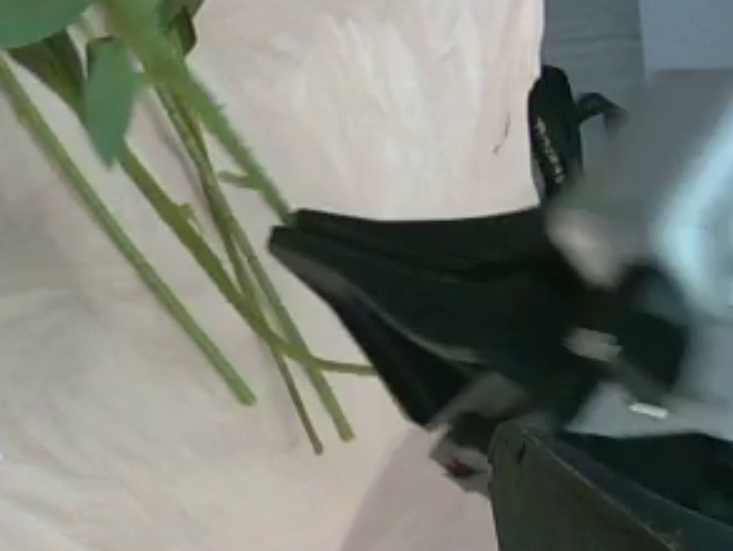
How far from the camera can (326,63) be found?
0.480m

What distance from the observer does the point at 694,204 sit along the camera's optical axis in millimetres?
164

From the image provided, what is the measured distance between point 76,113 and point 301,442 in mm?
196

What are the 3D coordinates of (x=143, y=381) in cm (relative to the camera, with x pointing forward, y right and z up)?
(38.7, -9.0, -4.3)

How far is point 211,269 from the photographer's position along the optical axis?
1.352 feet

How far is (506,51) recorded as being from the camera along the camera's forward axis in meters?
0.580

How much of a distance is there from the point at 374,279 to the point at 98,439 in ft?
0.492

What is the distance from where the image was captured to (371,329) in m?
0.302

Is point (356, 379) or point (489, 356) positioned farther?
point (356, 379)

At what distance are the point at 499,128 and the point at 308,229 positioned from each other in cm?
30.7

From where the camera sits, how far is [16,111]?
342 millimetres

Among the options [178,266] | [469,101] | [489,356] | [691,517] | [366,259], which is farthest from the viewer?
[469,101]

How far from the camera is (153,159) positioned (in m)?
0.395

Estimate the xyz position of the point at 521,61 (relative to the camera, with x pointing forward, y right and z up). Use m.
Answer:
(0.597, 0.089, 0.126)

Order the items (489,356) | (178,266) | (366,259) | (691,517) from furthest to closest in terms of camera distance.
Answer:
(178,266) → (366,259) → (489,356) → (691,517)

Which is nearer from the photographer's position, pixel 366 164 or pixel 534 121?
pixel 366 164

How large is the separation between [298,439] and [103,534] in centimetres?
12.1

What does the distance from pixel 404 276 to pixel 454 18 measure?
11.91 inches

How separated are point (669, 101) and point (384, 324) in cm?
13.3

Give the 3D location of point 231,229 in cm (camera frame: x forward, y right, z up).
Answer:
(42.4, -5.9, 2.0)

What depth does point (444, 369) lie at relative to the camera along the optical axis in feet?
0.911

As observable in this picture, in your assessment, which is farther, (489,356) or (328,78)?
(328,78)

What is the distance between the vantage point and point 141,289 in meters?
0.388
